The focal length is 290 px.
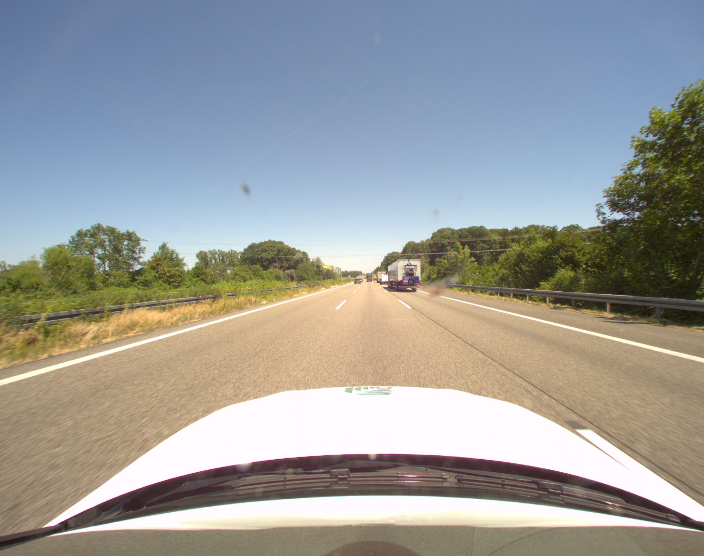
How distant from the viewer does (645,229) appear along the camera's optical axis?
12.3 meters

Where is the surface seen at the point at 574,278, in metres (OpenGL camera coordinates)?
(12.83, -0.03, -16.31)

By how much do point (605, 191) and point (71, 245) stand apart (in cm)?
5113

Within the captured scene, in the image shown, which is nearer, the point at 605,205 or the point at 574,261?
the point at 605,205

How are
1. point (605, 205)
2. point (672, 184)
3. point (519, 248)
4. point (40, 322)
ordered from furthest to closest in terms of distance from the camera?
point (519, 248), point (605, 205), point (672, 184), point (40, 322)

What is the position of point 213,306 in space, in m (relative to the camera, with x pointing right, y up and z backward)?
(-6.40, -1.31, -13.98)

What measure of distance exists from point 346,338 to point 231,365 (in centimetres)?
293

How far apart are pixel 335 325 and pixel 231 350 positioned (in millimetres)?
3697

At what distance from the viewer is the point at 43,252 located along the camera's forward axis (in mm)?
31504

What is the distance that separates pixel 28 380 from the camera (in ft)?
16.0

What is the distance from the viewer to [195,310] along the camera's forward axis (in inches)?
494

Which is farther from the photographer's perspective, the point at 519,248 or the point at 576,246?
the point at 519,248

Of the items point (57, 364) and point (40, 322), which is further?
point (40, 322)

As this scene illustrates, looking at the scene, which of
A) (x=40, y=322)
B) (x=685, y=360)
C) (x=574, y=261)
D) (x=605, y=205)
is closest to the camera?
(x=685, y=360)

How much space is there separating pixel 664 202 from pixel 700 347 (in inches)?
379

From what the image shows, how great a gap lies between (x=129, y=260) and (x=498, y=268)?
47106 millimetres

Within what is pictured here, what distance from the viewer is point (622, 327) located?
818 cm

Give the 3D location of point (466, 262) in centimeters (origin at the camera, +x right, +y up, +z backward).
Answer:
(1728, 232, -4314)

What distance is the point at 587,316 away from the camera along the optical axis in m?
10.6

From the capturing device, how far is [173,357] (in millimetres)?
6115

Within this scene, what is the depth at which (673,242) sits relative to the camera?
10999mm

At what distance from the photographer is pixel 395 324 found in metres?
9.54

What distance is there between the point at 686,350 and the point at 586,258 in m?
14.3
